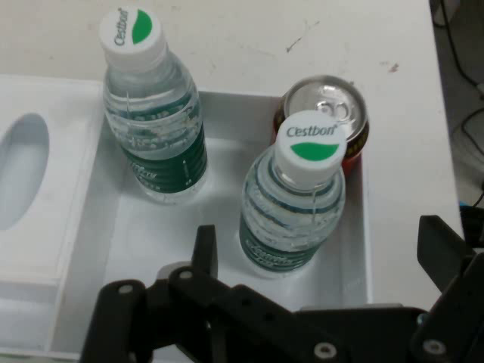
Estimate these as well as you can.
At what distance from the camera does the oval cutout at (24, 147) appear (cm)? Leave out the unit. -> 40.4
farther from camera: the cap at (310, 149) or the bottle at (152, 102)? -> bottle
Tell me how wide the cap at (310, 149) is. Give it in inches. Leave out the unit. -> 1.3
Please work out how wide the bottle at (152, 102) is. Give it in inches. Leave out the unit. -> 2.3
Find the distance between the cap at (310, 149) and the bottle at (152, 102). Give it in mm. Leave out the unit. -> 104
